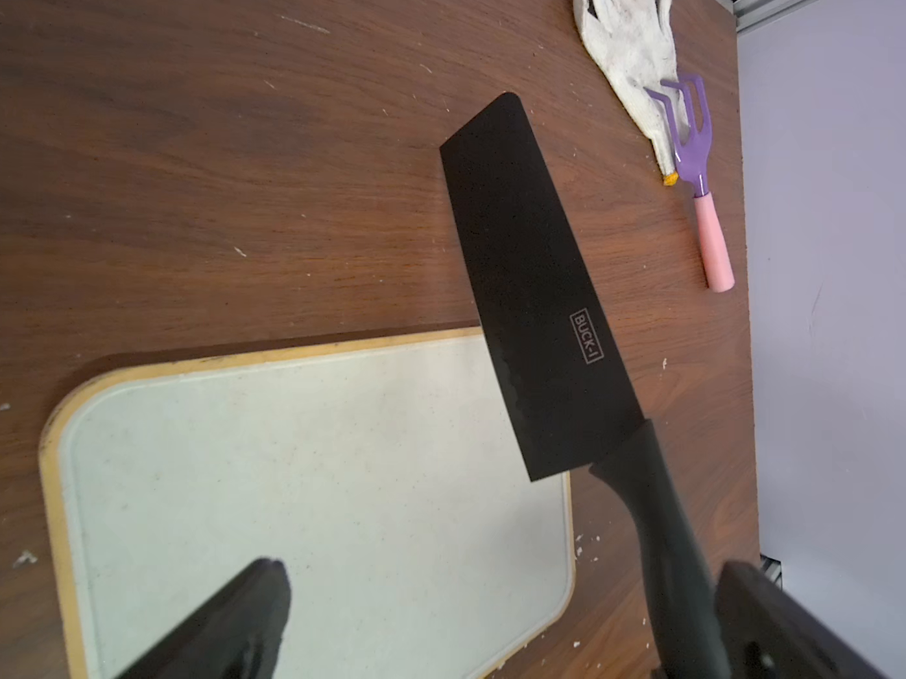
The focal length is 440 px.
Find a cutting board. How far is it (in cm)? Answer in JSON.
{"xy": [338, 459], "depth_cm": 20.9}
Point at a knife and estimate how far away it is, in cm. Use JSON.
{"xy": [575, 413], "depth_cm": 19.5}
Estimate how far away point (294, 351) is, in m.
0.199
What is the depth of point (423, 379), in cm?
23.9
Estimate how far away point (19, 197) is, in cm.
14.6
